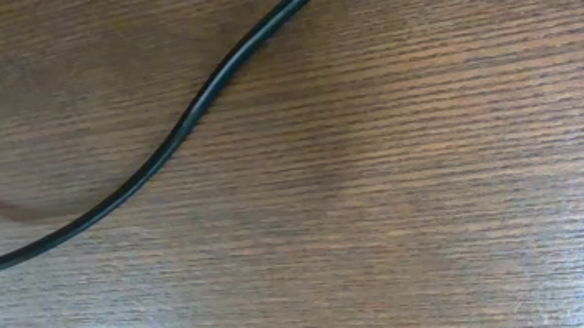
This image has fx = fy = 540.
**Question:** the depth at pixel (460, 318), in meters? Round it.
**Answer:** 0.16 m.

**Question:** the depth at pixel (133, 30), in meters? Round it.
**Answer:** 0.17 m.

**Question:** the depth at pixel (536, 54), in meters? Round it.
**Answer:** 0.15 m.

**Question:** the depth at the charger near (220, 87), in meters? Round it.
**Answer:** 0.17 m.

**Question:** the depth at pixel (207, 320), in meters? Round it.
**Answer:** 0.19 m.

